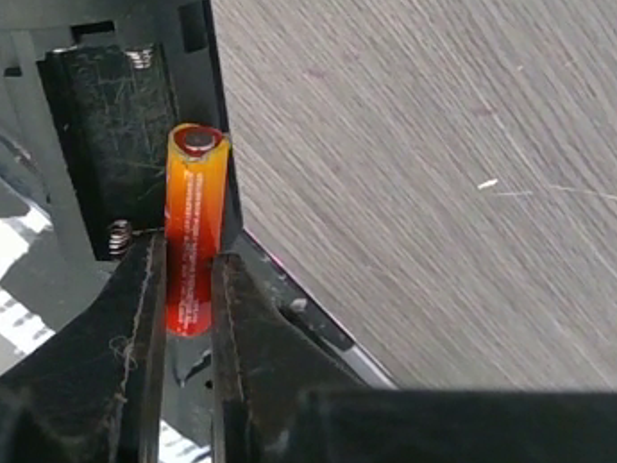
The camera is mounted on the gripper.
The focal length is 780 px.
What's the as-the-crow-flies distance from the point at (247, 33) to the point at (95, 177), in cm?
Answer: ~17.1 centimeters
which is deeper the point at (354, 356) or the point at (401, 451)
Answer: The point at (354, 356)
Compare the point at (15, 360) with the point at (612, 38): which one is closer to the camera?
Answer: The point at (612, 38)
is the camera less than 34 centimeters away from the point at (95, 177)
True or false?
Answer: True
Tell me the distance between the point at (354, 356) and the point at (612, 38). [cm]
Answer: ~18.8 centimeters
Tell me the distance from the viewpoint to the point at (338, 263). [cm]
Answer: ~36.6 centimeters
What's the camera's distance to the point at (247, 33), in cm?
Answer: ~29.9 centimeters
